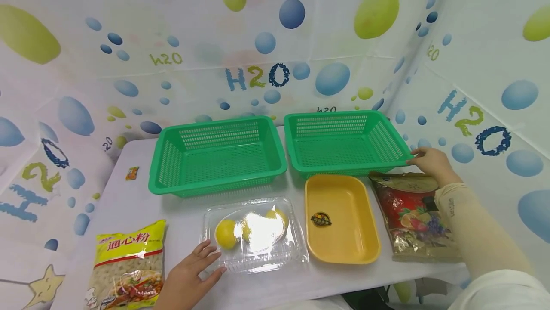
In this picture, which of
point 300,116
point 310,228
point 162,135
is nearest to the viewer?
point 310,228

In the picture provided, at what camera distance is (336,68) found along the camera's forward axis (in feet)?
2.211

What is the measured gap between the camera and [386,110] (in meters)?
0.835

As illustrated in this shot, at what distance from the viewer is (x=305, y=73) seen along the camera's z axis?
670 mm

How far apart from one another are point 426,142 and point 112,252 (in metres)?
0.898

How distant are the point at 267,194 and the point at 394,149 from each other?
0.419 m

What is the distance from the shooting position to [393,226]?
0.525 m

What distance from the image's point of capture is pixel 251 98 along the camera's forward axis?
71.7 centimetres

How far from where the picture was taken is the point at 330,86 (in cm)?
72.2

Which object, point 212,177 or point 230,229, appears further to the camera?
point 212,177

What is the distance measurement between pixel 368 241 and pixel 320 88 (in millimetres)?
543

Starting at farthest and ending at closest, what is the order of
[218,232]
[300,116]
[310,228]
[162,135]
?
1. [300,116]
2. [162,135]
3. [310,228]
4. [218,232]

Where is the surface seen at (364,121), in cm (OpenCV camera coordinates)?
(30.1, -13.1, 73.7)

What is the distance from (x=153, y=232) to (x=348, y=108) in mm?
766

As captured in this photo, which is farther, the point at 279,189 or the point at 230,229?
the point at 279,189

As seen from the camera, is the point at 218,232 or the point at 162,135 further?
the point at 162,135

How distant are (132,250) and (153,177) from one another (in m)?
0.177

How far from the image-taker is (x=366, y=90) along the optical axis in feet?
2.486

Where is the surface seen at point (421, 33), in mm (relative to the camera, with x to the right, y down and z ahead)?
(413, -394, 607)

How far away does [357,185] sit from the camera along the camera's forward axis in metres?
0.606

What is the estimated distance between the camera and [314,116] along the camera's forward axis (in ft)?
2.272

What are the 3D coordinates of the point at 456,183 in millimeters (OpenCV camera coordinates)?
(339, 62, 398)

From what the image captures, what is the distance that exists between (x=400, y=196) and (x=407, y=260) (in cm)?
16.9
